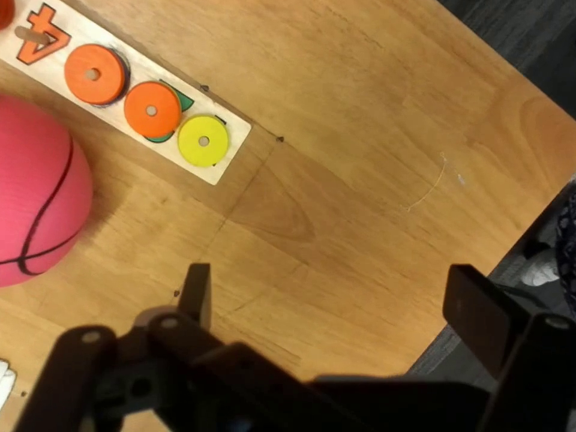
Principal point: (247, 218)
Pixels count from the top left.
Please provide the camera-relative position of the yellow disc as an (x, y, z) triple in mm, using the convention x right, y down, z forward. (-30, -47, 314)
